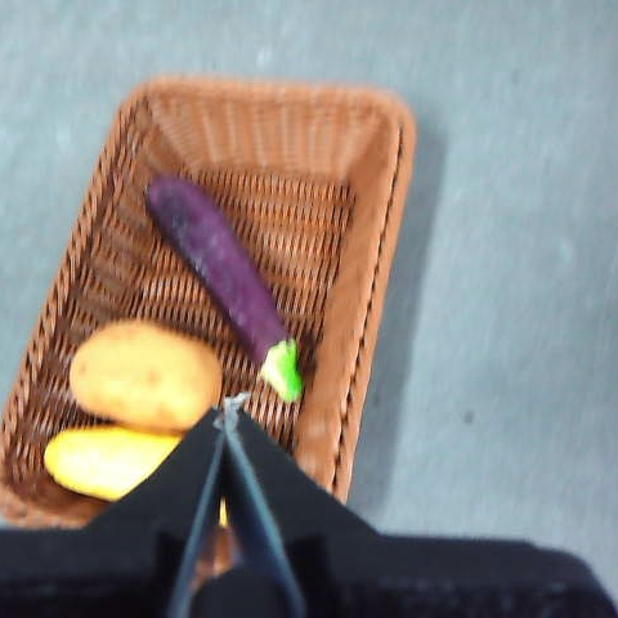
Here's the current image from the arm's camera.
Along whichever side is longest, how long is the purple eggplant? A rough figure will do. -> 158 mm
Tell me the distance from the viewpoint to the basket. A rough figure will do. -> 312 mm
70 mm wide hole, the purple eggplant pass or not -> Yes
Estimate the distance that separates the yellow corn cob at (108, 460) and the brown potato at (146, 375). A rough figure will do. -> 50 mm
